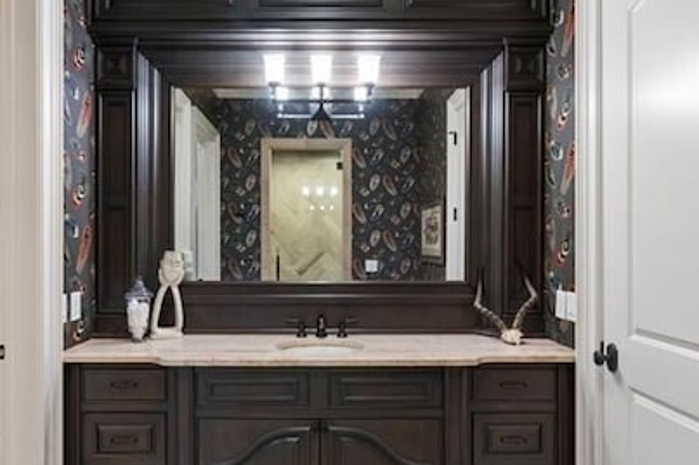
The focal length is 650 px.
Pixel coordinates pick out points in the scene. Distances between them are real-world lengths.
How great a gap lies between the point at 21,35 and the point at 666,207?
2.41 metres

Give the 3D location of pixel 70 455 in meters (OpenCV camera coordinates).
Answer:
(-1.15, 0.92, 2.64)

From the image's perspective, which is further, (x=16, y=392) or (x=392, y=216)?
(x=392, y=216)

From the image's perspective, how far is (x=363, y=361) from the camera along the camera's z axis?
8.51ft

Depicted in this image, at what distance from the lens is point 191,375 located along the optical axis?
2.61 m

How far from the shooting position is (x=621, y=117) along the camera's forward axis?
239cm

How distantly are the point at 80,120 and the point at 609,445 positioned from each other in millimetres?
2581

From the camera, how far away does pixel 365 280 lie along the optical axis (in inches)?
128

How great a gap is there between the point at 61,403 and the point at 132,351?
341mm

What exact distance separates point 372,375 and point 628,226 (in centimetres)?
112

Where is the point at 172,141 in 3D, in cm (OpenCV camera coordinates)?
(-88, -45, 323)

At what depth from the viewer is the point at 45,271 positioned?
8.23 ft

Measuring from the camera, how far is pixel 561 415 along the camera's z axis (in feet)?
8.86

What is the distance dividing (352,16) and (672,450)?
7.21 feet

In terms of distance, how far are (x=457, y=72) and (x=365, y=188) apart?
28.4 inches

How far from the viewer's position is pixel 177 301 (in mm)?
3067

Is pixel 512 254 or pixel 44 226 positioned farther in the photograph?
pixel 512 254

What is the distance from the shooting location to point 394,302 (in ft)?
10.6

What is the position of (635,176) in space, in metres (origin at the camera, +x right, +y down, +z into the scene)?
(1.00, -0.20, 2.30)

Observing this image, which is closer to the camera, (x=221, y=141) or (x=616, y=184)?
(x=616, y=184)

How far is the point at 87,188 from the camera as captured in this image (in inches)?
117
